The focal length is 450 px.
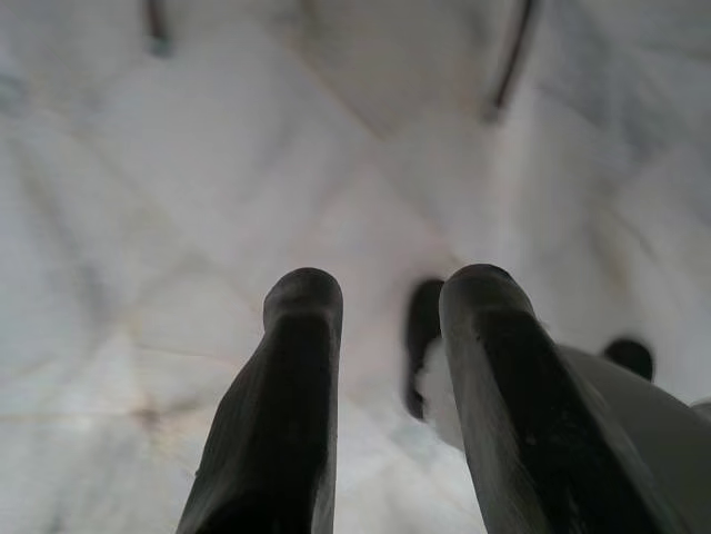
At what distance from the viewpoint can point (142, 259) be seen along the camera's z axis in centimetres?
60.1

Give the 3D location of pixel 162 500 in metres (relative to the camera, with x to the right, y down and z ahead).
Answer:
(-0.264, 0.320, 0.613)

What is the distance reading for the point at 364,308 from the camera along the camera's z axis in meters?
0.605

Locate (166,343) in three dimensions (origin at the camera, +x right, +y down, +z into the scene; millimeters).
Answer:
(-255, 105, 605)

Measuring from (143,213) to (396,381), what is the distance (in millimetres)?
403

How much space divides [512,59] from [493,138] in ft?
0.331

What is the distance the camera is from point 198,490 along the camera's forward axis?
0.063m

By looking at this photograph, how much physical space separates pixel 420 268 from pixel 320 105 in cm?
25.3

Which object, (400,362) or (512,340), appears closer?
(512,340)

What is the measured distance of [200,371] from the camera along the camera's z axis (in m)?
0.606

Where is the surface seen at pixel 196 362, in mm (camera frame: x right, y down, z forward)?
(-215, 130, 606)

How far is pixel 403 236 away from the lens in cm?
60.2

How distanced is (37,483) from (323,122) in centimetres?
62.0

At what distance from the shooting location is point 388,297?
605 mm

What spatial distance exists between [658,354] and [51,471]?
2.747 feet

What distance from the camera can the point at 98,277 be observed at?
60.2 centimetres

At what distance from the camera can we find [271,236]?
0.601 meters

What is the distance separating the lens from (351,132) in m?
0.596

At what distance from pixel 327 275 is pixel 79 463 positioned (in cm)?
68.6

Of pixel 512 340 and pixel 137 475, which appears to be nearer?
pixel 512 340
